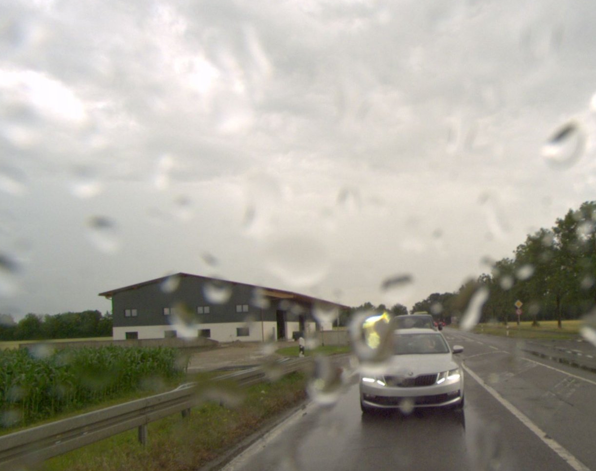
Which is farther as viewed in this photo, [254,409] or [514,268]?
[514,268]

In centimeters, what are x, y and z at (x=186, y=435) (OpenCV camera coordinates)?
(-157, 286, 655)

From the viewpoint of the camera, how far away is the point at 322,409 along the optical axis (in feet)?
27.8

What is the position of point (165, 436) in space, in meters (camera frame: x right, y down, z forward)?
(-1.90, 2.93, 6.76)

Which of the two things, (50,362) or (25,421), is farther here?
(50,362)

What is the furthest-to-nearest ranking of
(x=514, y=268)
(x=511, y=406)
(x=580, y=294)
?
(x=514, y=268) > (x=580, y=294) > (x=511, y=406)

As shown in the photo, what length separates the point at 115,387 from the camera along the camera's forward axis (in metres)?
16.3

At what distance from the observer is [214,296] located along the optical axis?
70292 millimetres

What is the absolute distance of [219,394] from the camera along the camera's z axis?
7.49 metres

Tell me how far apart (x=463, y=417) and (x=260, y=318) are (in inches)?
2462

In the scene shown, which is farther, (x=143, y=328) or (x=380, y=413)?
(x=143, y=328)

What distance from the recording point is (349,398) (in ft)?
31.3

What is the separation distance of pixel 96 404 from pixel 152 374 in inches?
126

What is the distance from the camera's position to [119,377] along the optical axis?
54.0ft

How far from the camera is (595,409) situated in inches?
251

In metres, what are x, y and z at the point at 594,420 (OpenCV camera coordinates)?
(4.61, 2.81, 5.73)

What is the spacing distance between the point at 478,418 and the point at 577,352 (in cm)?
1531

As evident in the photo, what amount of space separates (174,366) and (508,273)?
177 ft

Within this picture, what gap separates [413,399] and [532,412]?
7.47ft

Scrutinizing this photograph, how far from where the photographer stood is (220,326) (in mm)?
69332

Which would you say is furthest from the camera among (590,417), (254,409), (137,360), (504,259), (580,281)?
(504,259)

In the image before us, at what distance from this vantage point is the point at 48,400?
1352cm

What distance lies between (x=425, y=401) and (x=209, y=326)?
65.8 metres
